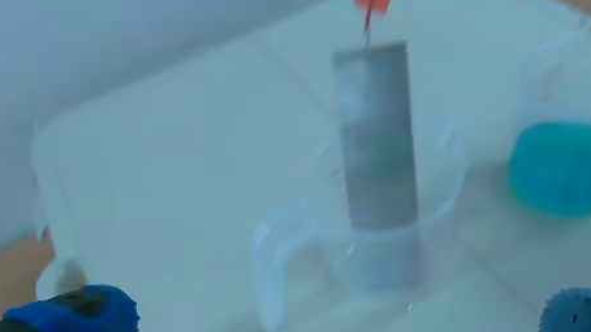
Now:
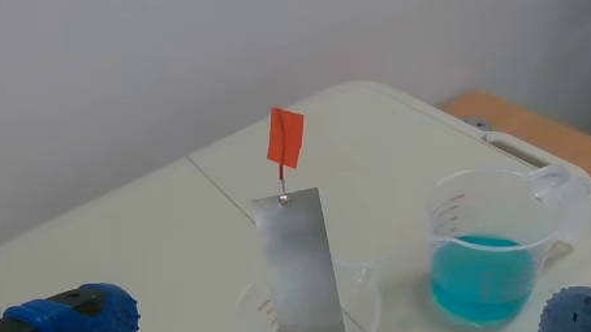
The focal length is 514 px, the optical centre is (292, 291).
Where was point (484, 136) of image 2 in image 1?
[583, 21]
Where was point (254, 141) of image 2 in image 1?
[325, 19]
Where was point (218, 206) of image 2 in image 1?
[284, 84]
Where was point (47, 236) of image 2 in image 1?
[109, 108]
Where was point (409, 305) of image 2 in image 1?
[483, 191]
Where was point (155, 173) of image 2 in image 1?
[219, 49]
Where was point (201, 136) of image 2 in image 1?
[266, 17]
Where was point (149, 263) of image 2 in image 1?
[211, 138]
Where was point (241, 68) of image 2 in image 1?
out of view
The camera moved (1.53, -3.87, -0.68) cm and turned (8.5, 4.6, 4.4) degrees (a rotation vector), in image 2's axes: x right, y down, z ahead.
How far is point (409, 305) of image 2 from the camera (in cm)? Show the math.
Same point in image 1: (483, 191)
Lens distortion: small
Corrected for the turn = (483, 191) rotated by (-8.5, -4.6, -4.4) degrees = (429, 258)
Disparity in y = 258 - 305 = -47 px
Pixels from centre = 258 - 291 = -33 px
Depth = (focal length * move down - pixels from centre * move ahead) / disparity = (514 * (-3.87) - (-33) * (-0.68)) / (-47) = (-1989.18 - 22.44) / (-47) = -2011.62 / (-47) = 42.8 cm
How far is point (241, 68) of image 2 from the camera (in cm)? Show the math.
Same point in image 1: out of view, so can't triangulate
Depth ~ 75.0 cm
